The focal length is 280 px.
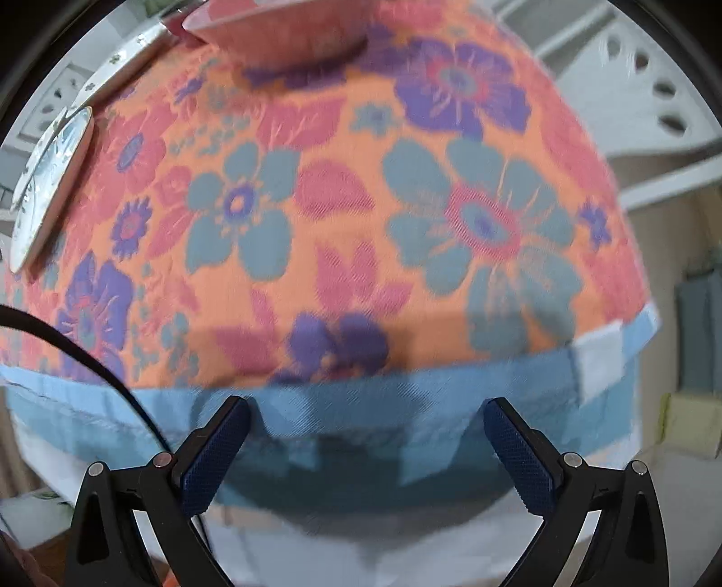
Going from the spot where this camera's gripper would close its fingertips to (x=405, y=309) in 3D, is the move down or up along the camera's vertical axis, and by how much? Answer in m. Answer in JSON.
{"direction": "up", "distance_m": 0.041}

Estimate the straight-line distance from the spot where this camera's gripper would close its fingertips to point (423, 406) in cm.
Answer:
3.2

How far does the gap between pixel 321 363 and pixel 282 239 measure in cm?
5.6

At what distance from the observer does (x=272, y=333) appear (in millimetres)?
111

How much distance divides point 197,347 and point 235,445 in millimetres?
49

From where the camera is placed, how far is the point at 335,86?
4.66 inches

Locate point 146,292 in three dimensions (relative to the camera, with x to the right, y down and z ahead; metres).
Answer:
(-0.117, -0.015, 0.116)

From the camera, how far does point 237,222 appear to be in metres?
0.116

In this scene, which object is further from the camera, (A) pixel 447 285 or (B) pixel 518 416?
(A) pixel 447 285

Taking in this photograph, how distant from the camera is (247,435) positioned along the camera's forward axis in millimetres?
113

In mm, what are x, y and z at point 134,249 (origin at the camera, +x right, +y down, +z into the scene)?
(-136, -42, 119)

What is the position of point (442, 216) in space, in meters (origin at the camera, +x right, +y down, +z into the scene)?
(0.034, -0.045, 0.111)

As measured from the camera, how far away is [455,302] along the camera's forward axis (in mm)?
109

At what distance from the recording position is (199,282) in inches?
4.52

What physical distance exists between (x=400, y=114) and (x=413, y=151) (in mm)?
27

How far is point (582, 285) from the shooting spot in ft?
0.344

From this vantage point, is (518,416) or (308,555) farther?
(308,555)

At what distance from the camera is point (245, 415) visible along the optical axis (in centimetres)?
11.0

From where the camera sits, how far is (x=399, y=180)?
11.3cm

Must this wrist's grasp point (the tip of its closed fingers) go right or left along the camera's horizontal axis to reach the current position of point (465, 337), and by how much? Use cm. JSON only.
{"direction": "right", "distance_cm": 4.1}

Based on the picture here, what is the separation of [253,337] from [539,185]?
0.517 feet

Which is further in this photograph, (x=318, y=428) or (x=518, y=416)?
(x=318, y=428)

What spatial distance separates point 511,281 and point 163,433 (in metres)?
0.189

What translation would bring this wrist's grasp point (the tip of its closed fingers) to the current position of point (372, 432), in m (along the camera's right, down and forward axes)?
(0.003, 0.010, -0.020)

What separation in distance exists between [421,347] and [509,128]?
5.22 inches
